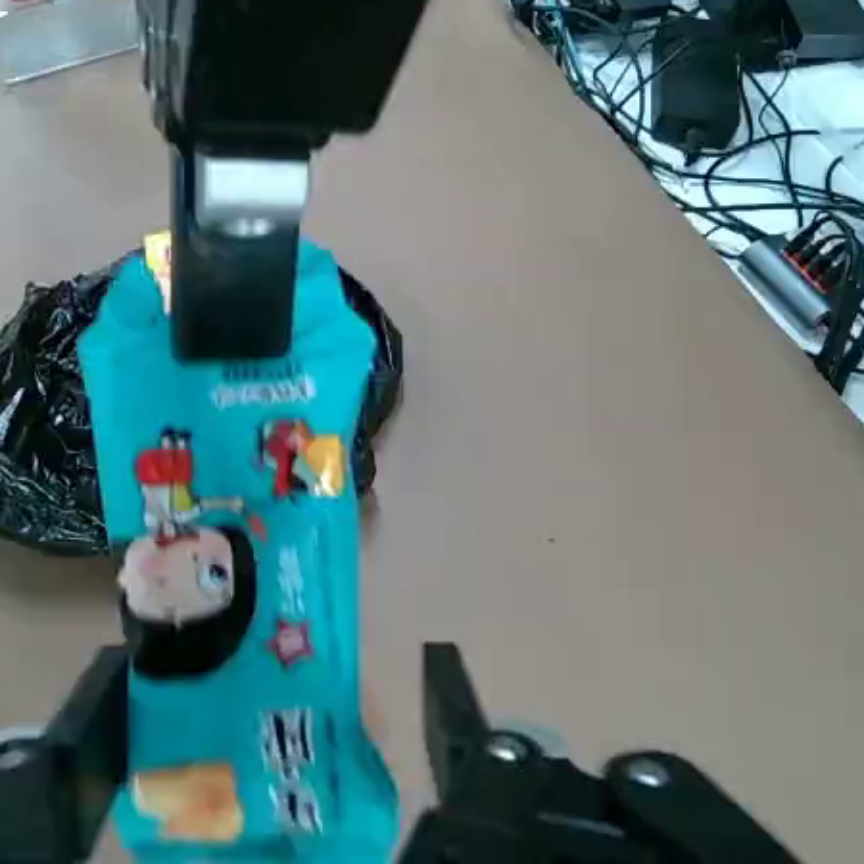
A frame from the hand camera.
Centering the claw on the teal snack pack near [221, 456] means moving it 1 cm to the left and 5 cm up.
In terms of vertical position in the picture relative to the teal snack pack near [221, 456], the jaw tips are further down.
